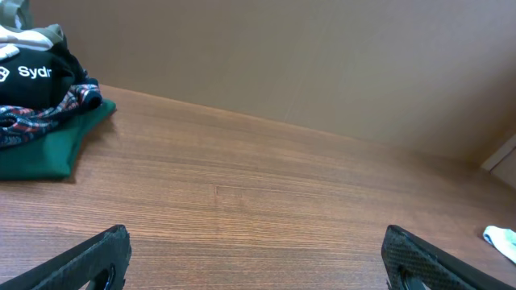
Question: Sideways adjustment for the garment at (40, 159)? [cm] No need to be exact. Use signs: + is left.
Answer: 24

Question: How far forward along the gripper's axis does the garment at (40, 159) sit relative to the gripper's fingertips? [cm] No need to be exact.
Answer: 18

